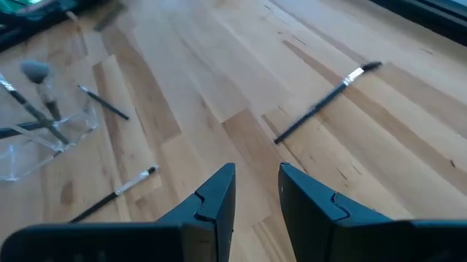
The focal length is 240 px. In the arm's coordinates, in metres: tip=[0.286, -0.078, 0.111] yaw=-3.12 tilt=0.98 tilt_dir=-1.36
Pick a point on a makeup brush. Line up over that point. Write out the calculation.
Makeup brush: pixel (34, 69)
Going straight down, the gripper lands at: (287, 227)
Offset right in the picture ≈ -0.215 m
Offset up in the picture ≈ 0.130 m
Picture right, in the arm's axes = (cos(yaw), sin(yaw)) = (cos(-3.12), sin(-3.12)) = (-1.000, -0.022)
Picture up, in the arm's axes = (-sin(yaw), cos(yaw)) = (0.022, -1.000)
Move = offset right · picture right + offset up · picture up = -0.215 · (-1.000, -0.022) + 0.130 · (0.022, -1.000) = (0.218, -0.125) m
New position = tip + move = (0.286, -0.078) + (0.218, -0.125) = (0.504, -0.203) m
Length of the move = √(0.218² + (-0.125)²) = 0.251 m
Lined up already (within 0.02 m)? 0.251 ≥ 0.02, so no
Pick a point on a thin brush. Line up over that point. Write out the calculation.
Thin brush: pixel (143, 175)
Going straight down, the gripper lands at: (287, 227)
Offset right in the picture ≈ -0.154 m
Offset up in the picture ≈ 0.061 m
Picture right, in the arm's axes = (cos(yaw), sin(yaw)) = (cos(-3.12), sin(-3.12)) = (-1.000, -0.022)
Picture up, in the arm's axes = (-sin(yaw), cos(yaw)) = (0.022, -1.000)
Move = offset right · picture right + offset up · picture up = -0.154 · (-1.000, -0.022) + 0.061 · (0.022, -1.000) = (0.155, -0.058) m
New position = tip + move = (0.286, -0.078) + (0.155, -0.058) = (0.441, -0.136) m
Length of the move = √(0.155² + (-0.058)²) = 0.165 m
Lined up already (within 0.02 m)? 0.165 ≥ 0.02, so no
